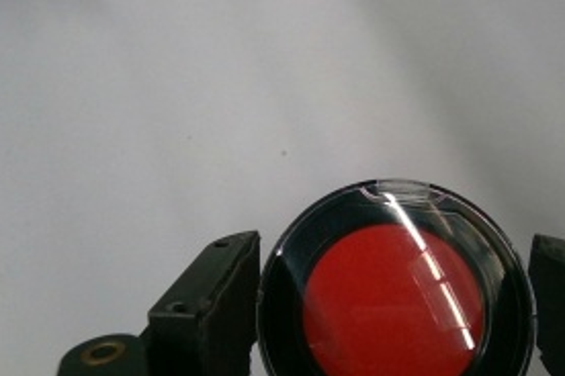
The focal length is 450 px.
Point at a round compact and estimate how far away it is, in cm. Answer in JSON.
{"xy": [396, 305], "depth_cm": 8.2}
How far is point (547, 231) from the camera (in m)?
0.136
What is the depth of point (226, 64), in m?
0.161
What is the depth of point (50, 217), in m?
0.145
